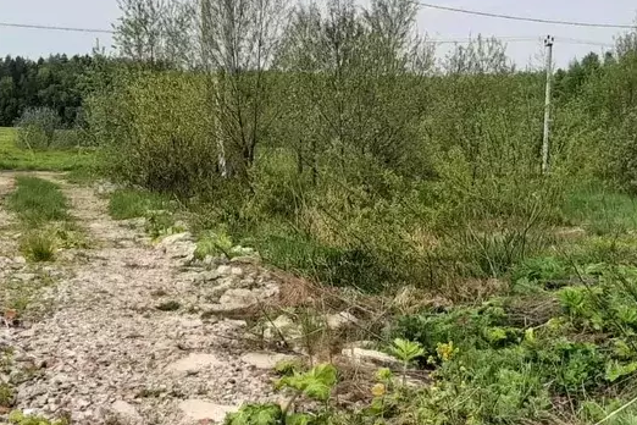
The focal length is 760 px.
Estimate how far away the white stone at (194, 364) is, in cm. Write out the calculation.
Endpoints: (170, 371), (216, 356)
Actual size ≈ 32.2 cm
Apparent size = sqrt((216 - 170)^2 + (371 - 356)^2) = 48 px
Depth = focal length * actual size / apparent size = 760 * 32.2 / 48 = 509.8 cm
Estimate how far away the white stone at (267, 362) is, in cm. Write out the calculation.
Endpoints: (241, 359), (292, 362)
Actual size ≈ 35.1 cm
Apparent size = sqrt((292 - 241)^2 + (362 - 359)^2) = 51 px
Depth = focal length * actual size / apparent size = 760 * 35.1 / 51 = 523.1 cm
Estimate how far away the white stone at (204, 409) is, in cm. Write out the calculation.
Endpoints: (178, 407), (235, 411)
Actual size ≈ 32.6 cm
Apparent size = sqrt((235 - 178)^2 + (411 - 407)^2) = 57 px
Depth = focal length * actual size / apparent size = 760 * 32.6 / 57 = 434.7 cm
